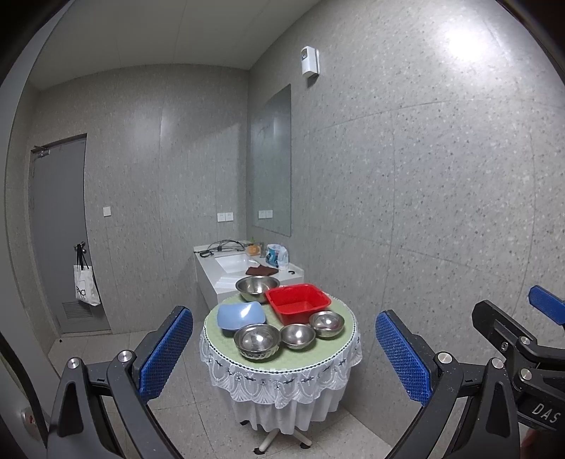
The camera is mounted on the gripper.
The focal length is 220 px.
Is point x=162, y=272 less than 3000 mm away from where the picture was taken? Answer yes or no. yes
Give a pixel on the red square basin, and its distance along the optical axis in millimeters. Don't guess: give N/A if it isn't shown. x=298, y=302, 929 mm
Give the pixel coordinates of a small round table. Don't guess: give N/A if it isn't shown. x=318, y=363
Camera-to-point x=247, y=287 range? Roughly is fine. 984 mm
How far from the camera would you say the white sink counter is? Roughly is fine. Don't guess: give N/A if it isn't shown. 1385 mm
